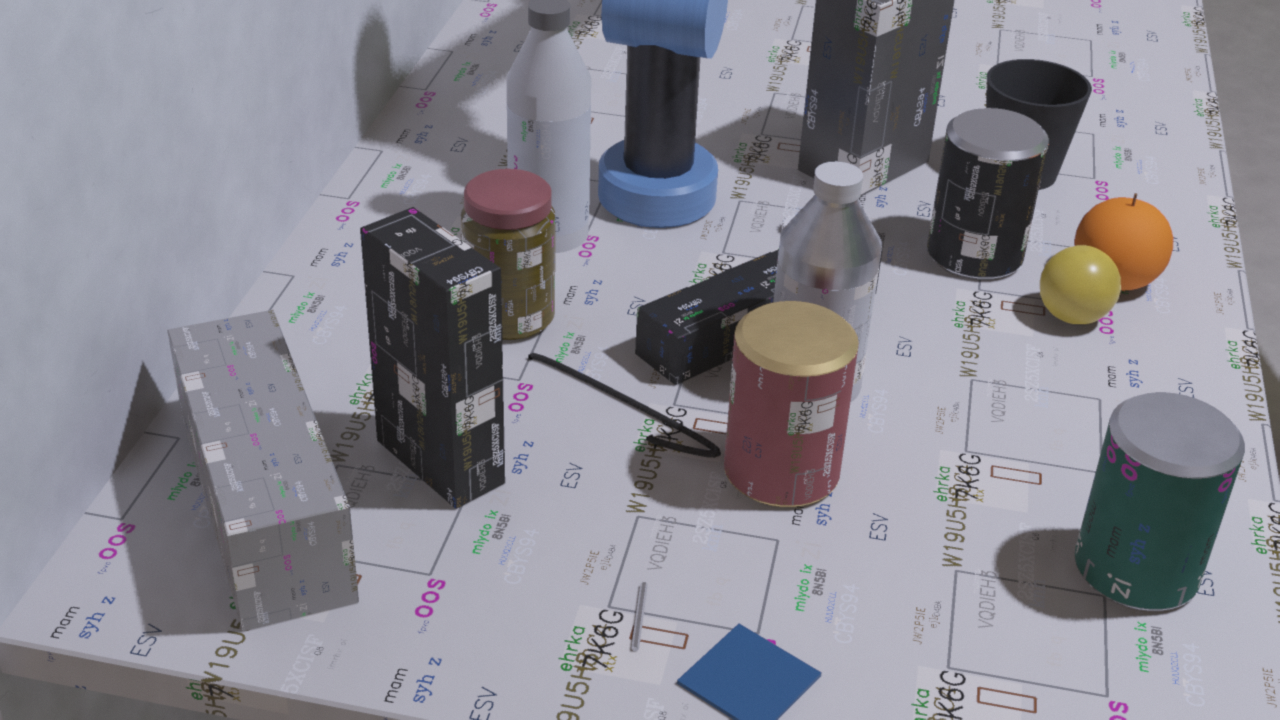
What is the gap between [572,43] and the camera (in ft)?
3.789

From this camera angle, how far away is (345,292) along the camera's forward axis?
3.857ft

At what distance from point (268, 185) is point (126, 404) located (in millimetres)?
235

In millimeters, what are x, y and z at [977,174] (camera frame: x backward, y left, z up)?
(-1164, -243, 134)

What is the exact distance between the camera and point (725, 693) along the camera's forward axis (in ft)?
2.873

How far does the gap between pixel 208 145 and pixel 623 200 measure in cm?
32.9

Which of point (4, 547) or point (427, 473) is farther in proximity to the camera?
point (427, 473)

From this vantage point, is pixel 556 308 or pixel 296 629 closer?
pixel 296 629

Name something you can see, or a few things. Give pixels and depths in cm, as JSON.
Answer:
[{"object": "jar", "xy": [515, 243], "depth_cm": 108.1}, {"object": "bottle", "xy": [552, 118], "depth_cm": 115.8}]

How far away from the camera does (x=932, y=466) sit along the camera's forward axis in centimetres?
104.0

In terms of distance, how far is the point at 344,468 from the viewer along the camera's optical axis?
3.343ft

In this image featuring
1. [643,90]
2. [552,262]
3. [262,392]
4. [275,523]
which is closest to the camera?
[275,523]

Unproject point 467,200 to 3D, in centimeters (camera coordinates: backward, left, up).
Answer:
(-108.2, 11.5, 10.7)

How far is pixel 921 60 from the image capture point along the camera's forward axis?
4.198ft

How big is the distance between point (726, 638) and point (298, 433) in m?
0.271

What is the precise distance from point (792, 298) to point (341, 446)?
1.000 ft

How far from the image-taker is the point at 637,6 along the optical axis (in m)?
1.166

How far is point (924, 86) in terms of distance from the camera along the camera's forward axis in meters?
1.300
